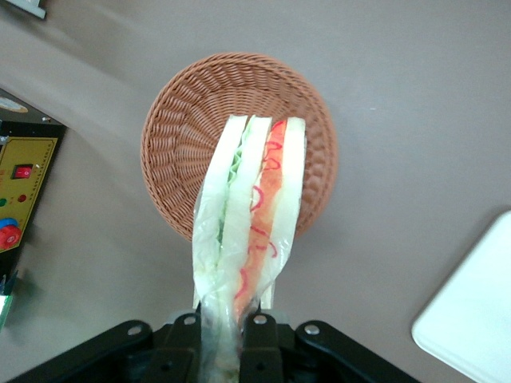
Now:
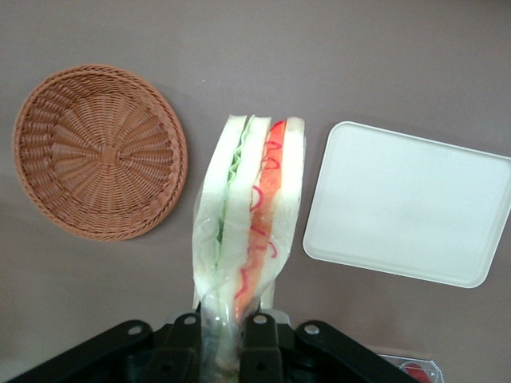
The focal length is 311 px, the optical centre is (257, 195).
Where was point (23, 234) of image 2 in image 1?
[119, 204]
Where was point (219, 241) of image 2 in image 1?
moved
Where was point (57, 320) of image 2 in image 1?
[121, 300]
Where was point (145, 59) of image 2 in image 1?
[316, 64]
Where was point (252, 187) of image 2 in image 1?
moved
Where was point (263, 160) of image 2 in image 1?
moved
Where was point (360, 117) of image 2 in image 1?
out of view
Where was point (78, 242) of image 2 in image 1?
[170, 232]
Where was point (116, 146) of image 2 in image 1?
hidden
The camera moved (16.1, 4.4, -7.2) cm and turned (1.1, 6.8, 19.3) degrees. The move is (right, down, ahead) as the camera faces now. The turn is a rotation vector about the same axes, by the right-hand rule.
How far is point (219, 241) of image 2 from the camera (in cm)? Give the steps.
Same point in image 1: it moved, so can't triangulate
Depth by eye ~ 13.7 cm
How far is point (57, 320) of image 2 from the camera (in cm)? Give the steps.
Same point in image 1: (121, 300)
Lens distortion: small
Corrected for the turn = (121, 300) rotated by (-1.1, -6.8, -19.3) degrees = (121, 361)
Parallax in x = 121 - 57 = 64 px
Pixels from centre = 121 - 257 = -136 px
Depth = (focal length * move right - pixels from centre * move ahead) / parallax = (311 * 16.1 - (-136) * (-7.2)) / 64 = (5007.1 - 979.2) / 64 = 4027.9 / 64 = 62.9 cm
